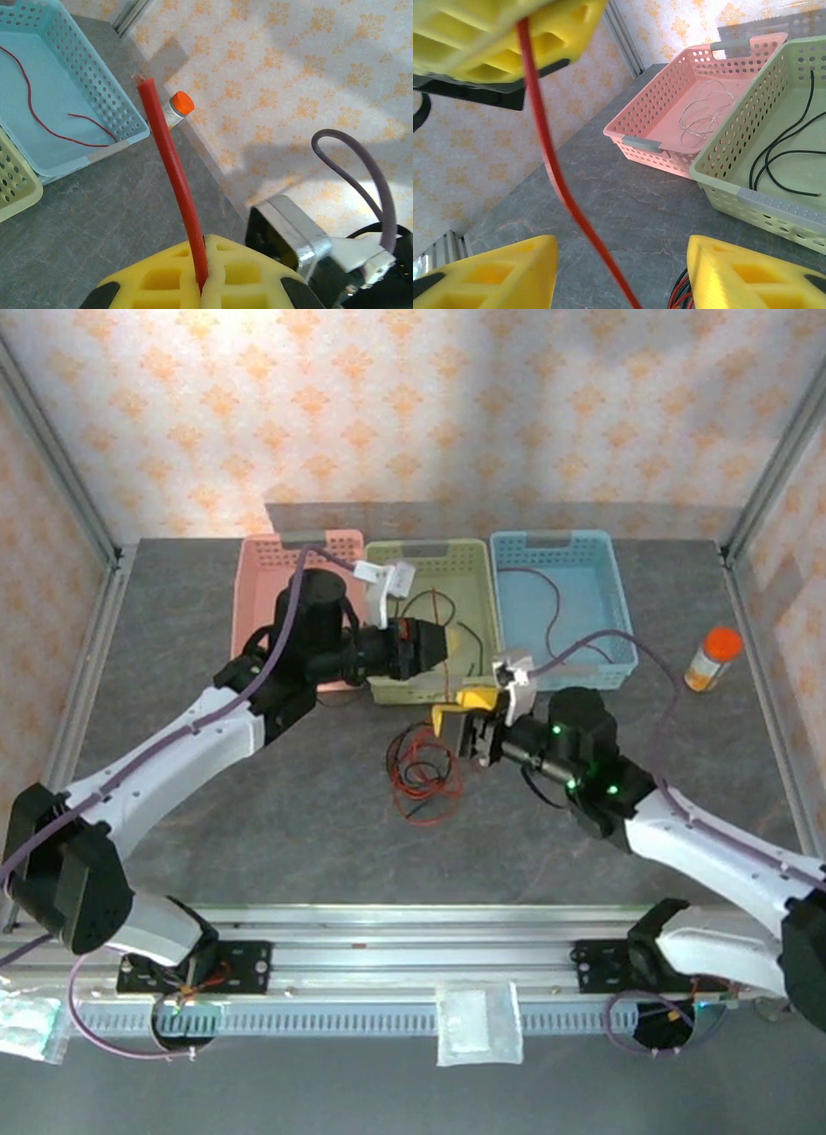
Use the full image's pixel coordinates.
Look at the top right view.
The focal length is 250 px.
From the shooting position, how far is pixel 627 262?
0.338 metres

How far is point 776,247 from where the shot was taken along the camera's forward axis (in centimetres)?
26.8

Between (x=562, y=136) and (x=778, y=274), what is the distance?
0.740 metres

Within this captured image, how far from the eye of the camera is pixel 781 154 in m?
0.333

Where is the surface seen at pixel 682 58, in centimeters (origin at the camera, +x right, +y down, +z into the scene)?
(13.2, -20.6, 55.1)

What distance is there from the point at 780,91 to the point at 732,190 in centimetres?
25.3

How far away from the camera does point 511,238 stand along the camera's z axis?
494 mm

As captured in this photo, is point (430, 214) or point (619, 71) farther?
point (619, 71)

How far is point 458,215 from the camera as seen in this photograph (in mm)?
643

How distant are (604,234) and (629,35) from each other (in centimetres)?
63.7

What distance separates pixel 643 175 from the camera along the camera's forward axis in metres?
0.448

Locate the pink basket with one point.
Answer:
(645, 139)

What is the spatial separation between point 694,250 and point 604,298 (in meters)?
0.281

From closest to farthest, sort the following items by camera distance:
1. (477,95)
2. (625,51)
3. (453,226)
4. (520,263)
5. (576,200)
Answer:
(520,263) < (477,95) < (576,200) < (453,226) < (625,51)

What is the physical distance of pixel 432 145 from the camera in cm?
57.7

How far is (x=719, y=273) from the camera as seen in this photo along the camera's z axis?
0.212 feet

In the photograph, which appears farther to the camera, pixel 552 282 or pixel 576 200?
pixel 576 200

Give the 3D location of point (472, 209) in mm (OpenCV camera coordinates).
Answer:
(-394, 151, 660)
